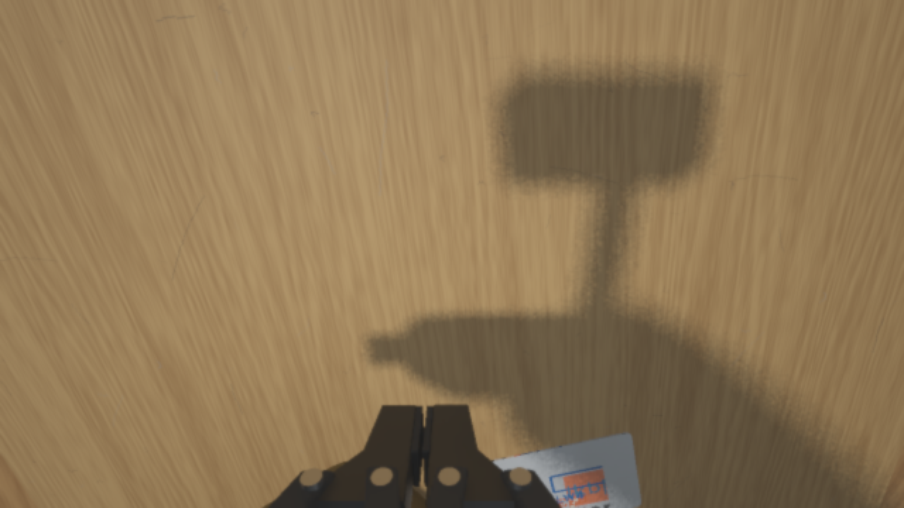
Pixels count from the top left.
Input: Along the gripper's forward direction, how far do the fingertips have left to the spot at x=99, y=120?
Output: 6.5 cm
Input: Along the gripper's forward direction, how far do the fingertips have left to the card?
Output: 7.3 cm
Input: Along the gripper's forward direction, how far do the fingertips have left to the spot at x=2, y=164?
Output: 6.4 cm
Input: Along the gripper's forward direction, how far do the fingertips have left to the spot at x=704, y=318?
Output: 7.3 cm
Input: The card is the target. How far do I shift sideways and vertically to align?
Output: right: 7.5 cm; down: 9.9 cm
